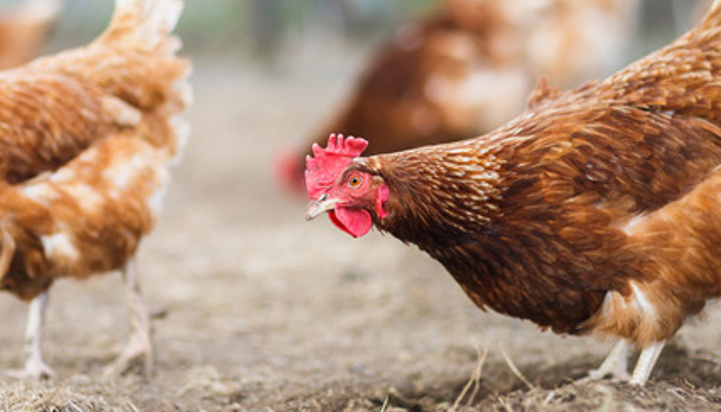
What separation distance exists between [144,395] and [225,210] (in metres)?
3.07

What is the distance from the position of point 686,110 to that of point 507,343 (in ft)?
4.17

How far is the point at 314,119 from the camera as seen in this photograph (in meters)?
8.57

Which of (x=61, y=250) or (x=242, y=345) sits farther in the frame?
(x=242, y=345)

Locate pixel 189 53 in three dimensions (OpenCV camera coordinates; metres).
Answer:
(-2.19, -1.96, 11.57)

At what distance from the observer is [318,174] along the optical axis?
8.29 feet

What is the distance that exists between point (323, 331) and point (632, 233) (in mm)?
1758

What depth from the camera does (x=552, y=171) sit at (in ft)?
8.60

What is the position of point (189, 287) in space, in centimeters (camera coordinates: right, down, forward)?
(-88, 42, 470)

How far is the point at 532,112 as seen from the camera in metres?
2.97

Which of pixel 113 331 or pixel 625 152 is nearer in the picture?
pixel 625 152

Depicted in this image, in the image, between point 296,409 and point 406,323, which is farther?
point 406,323

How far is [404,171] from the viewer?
2.59 meters

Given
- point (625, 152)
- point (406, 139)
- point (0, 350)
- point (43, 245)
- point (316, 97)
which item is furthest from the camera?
point (316, 97)

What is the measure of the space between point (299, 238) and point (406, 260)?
30.0 inches

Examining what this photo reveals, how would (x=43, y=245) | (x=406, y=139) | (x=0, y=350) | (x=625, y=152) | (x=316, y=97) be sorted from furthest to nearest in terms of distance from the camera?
(x=316, y=97) > (x=406, y=139) > (x=0, y=350) > (x=43, y=245) > (x=625, y=152)

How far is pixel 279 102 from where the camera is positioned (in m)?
9.38

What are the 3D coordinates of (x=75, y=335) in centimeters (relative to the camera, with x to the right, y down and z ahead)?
(-124, 56, 398)

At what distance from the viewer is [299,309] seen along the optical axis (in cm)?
435

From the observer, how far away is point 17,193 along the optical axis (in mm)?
3054

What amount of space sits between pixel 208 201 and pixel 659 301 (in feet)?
13.8

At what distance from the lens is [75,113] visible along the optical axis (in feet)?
10.7

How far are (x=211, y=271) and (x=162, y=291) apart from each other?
0.41 meters
